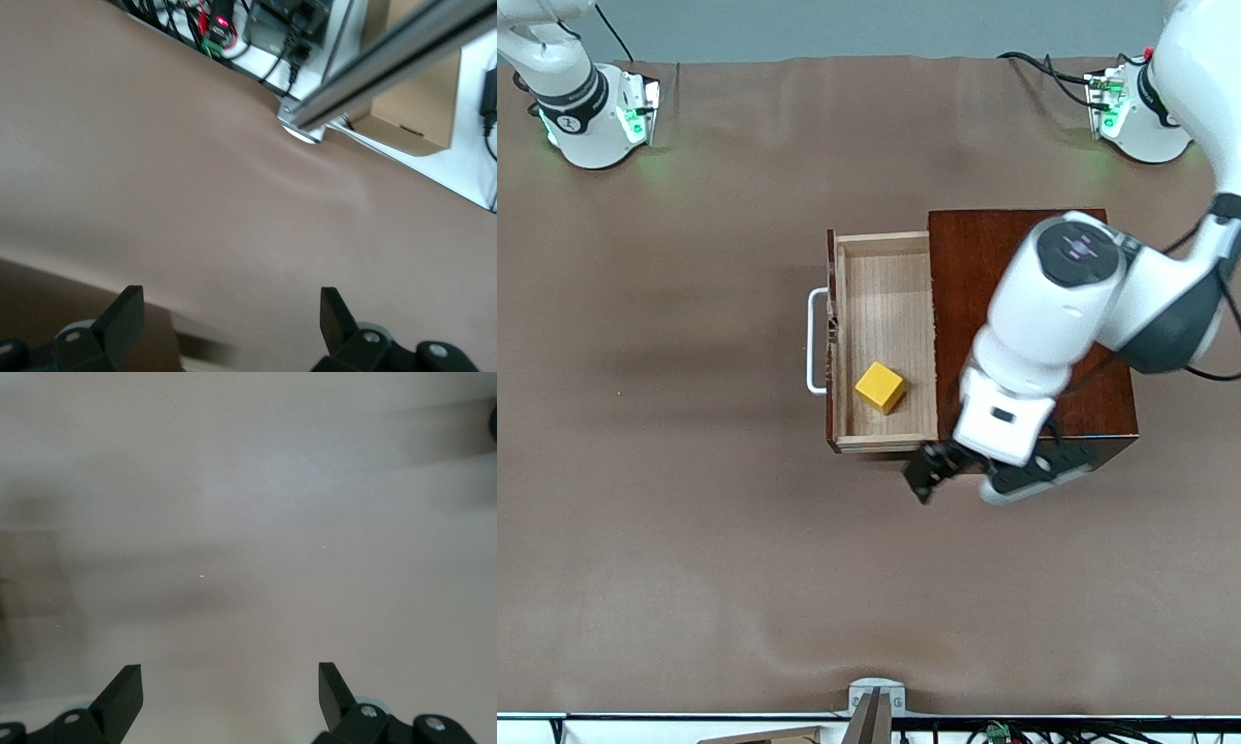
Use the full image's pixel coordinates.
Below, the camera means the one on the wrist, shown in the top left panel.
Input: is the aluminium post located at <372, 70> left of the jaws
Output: No.
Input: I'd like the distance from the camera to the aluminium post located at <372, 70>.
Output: 258 millimetres.
